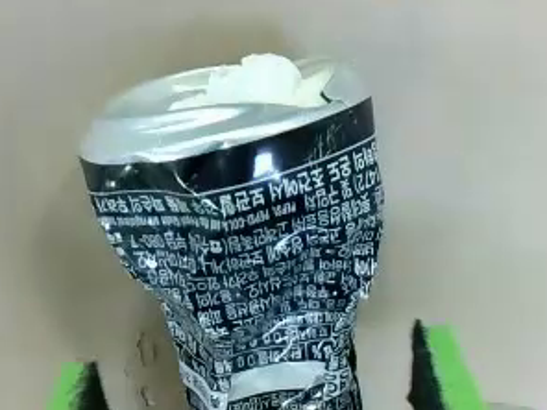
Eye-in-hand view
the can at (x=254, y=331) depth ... 0.12 m
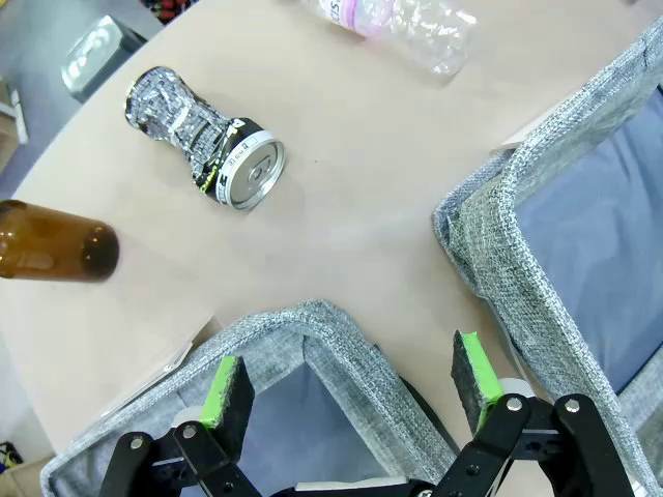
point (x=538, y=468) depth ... 0.22 m
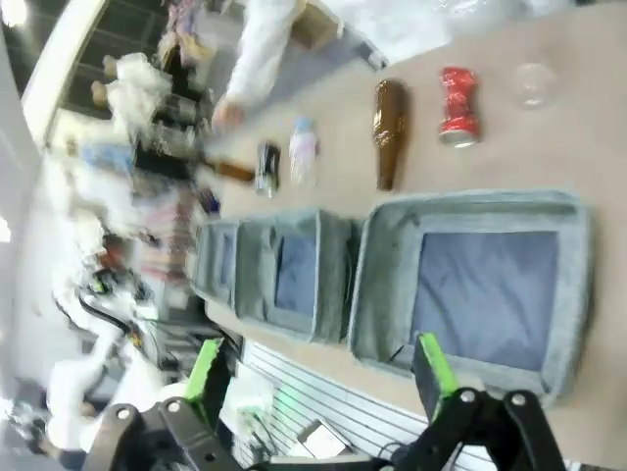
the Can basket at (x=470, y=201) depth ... 0.38 m
